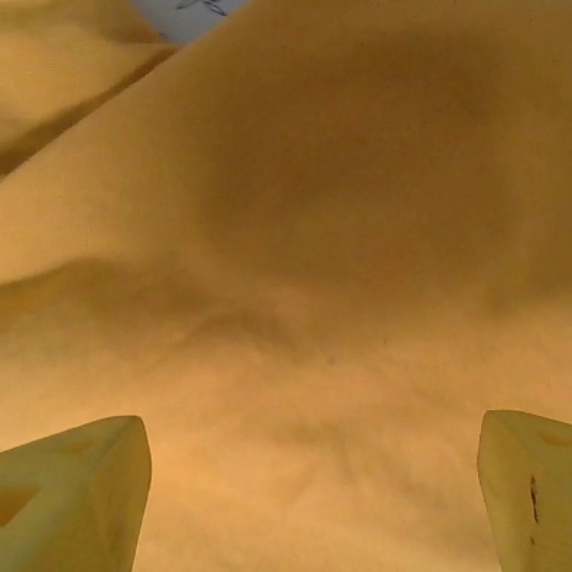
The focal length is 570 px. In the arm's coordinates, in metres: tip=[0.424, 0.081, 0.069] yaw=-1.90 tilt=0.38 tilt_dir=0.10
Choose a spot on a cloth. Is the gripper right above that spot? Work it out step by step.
Cloth: at (384, 221)
Going straight down, the gripper lands at: (337, 370)
Offset right in the picture ≈ 0.011 m
Offset up in the picture ≈ 0.033 m
Picture right, in the arm's axes = (cos(yaw), sin(yaw)) = (cos(-1.90), sin(-1.90)) = (-0.323, -0.946)
Picture up, in the arm's axes = (-sin(yaw), cos(yaw)) = (0.946, -0.323)
Move = offset right × picture right + offset up × picture up = 0.011 × (-0.323, -0.946) + 0.033 × (0.946, -0.323) = (0.028, -0.021) m
Goal = tip + move = (0.424, 0.081) + (0.028, -0.021) = (0.452, 0.060) m
Length of the move = √(0.028² + (-0.021)²) = 0.035 m
Lined up (within 0.02 m)? 0.035 ≥ 0.02, so no
